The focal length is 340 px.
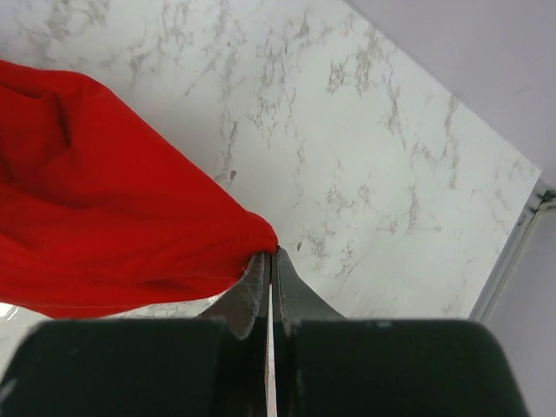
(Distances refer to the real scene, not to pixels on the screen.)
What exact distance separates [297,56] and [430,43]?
0.635 feet

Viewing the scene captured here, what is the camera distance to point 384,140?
0.501 m

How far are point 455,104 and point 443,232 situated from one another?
0.675 ft

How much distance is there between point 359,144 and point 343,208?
9.8 cm

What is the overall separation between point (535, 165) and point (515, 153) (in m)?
0.043

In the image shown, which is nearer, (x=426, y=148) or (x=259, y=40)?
(x=259, y=40)

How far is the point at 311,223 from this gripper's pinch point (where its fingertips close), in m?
0.319

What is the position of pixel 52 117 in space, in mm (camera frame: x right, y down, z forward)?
(-189, -77, 284)

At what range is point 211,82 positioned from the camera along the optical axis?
17.77 inches

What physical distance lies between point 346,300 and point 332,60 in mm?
344

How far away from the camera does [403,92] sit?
516 millimetres

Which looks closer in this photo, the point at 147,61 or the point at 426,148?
the point at 147,61

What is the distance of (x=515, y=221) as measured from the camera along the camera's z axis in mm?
540

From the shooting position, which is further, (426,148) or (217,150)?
(426,148)

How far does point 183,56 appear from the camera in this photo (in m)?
0.447

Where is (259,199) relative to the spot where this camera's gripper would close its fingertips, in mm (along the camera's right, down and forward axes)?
(-21, -34, 302)

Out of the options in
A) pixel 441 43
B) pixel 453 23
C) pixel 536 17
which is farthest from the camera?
pixel 441 43

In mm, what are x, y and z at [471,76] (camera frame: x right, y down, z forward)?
(286, -194, 492)

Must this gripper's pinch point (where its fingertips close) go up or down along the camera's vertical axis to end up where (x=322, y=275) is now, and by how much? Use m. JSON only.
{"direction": "down", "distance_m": 0.069}

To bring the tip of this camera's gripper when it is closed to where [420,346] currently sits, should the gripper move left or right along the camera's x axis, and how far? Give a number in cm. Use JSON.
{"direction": "right", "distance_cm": 1.6}

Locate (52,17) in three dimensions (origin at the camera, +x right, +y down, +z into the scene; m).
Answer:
(-0.277, -0.237, 0.415)

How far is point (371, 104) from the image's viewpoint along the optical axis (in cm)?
50.2

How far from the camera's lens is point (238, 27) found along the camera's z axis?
467 mm

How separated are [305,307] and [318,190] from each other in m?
0.393

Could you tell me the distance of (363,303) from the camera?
47.0cm

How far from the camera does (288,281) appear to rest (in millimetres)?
103

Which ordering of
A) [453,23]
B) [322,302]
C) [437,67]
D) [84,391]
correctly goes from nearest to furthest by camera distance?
[84,391] < [322,302] < [453,23] < [437,67]
